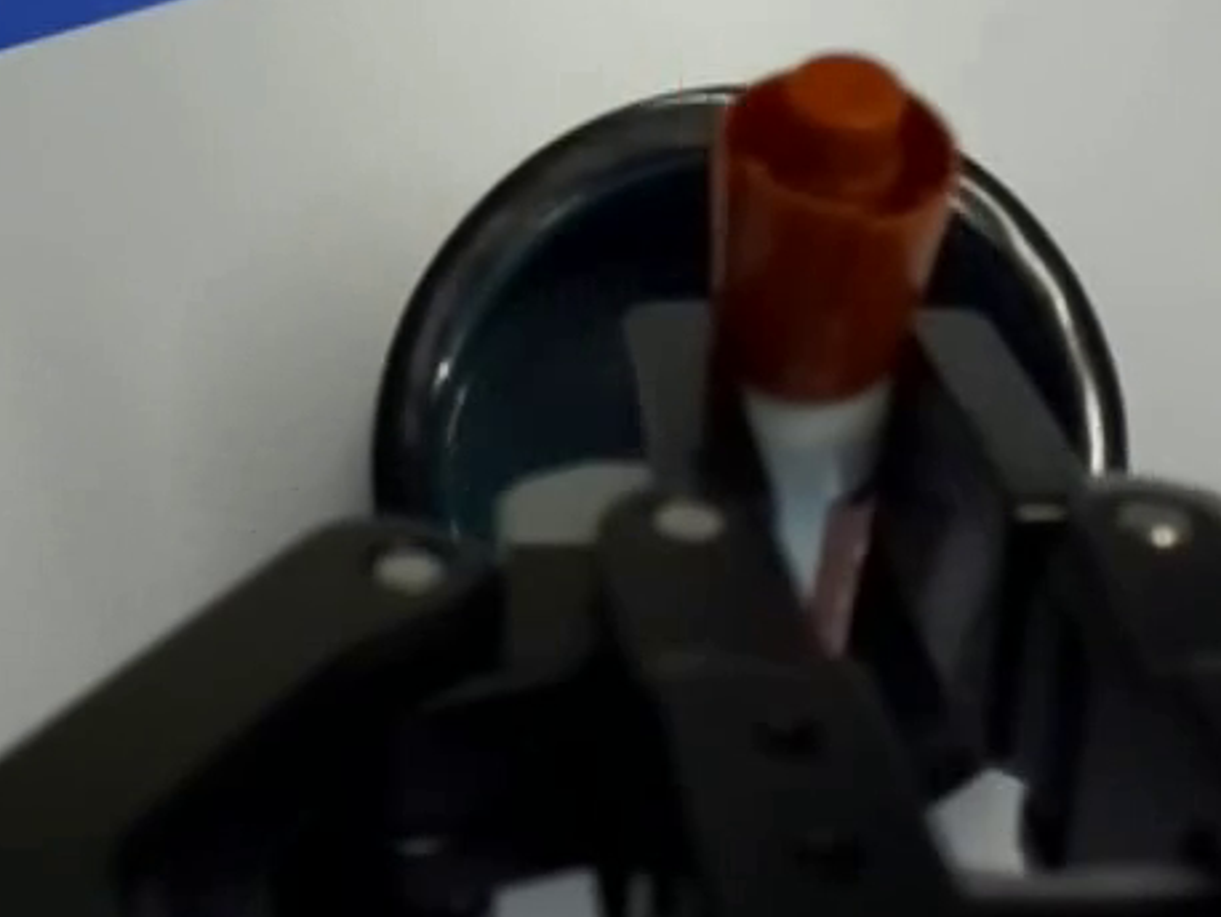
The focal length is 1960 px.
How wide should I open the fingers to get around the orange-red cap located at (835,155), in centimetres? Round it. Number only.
2

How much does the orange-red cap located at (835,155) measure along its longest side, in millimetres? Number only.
28

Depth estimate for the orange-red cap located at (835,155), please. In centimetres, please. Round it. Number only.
15

